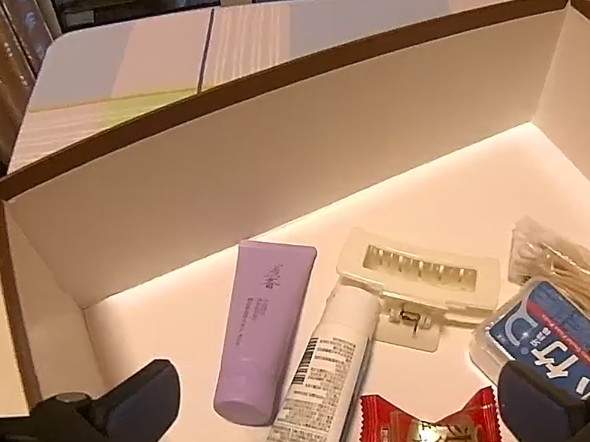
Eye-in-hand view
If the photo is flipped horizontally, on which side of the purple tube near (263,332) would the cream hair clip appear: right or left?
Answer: left
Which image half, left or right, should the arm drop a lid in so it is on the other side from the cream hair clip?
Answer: left
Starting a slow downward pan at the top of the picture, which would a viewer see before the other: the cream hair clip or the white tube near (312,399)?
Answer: the cream hair clip
